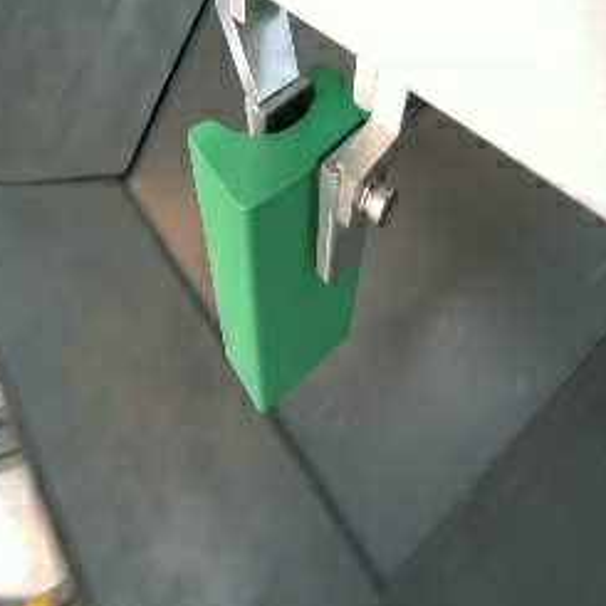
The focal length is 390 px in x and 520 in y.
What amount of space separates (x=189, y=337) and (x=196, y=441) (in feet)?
0.309

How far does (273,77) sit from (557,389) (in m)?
0.299

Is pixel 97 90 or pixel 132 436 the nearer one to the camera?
pixel 132 436

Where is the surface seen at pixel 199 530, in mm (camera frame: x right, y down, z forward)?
(-97, 160, 356)

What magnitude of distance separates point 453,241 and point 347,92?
0.794 feet

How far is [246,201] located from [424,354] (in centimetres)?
27.8

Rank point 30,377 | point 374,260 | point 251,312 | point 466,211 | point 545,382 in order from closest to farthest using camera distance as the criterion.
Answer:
point 251,312 < point 545,382 < point 466,211 < point 374,260 < point 30,377

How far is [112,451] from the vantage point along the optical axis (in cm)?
37.7

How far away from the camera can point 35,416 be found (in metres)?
0.383

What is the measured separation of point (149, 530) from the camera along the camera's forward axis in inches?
13.82

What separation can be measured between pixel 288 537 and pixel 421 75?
35.5 cm

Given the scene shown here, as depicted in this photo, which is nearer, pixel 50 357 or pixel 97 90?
pixel 50 357

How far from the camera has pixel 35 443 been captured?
373 millimetres

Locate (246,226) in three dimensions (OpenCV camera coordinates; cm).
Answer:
(-1.7, -1.7, 11.5)

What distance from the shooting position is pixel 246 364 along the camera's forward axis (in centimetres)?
16.8

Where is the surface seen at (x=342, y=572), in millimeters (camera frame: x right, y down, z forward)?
(37, 188, 356)

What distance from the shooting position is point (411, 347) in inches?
14.10

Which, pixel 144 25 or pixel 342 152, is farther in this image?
pixel 144 25

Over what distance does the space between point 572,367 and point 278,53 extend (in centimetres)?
30.0

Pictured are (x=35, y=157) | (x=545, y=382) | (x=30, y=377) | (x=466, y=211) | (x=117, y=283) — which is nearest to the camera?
(x=545, y=382)

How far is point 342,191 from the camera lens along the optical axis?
0.111 meters

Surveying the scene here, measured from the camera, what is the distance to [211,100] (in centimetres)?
47.1

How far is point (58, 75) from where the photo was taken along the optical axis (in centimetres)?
47.8
